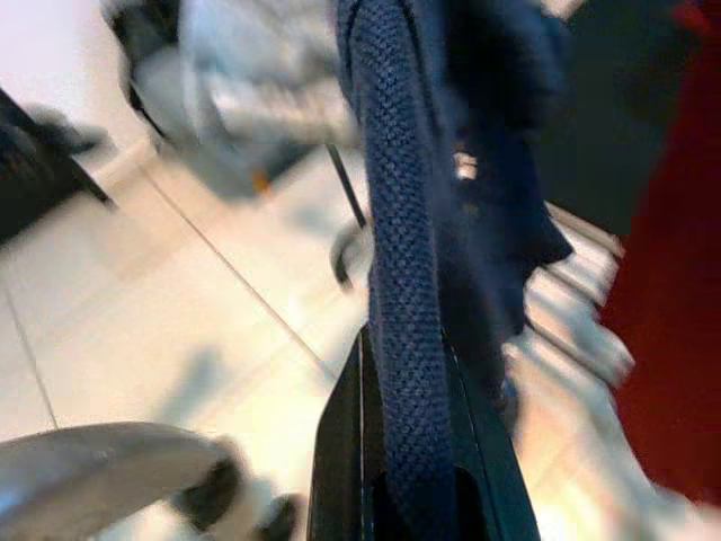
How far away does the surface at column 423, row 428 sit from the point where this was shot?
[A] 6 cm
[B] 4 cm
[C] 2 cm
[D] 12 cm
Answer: [A]
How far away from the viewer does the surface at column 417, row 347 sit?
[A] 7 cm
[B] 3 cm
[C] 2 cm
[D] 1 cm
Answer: [A]
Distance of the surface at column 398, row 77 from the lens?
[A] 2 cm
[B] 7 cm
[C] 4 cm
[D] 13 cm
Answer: [B]
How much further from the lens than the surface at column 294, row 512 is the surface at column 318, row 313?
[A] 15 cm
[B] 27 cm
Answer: [B]
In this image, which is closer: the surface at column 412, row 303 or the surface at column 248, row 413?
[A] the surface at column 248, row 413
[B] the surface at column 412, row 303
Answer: [B]
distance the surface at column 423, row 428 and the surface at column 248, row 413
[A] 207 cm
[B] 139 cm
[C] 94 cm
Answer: [C]
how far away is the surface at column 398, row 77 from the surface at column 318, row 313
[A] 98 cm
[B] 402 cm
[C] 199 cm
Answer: [A]
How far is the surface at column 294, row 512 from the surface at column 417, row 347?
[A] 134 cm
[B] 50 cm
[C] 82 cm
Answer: [C]
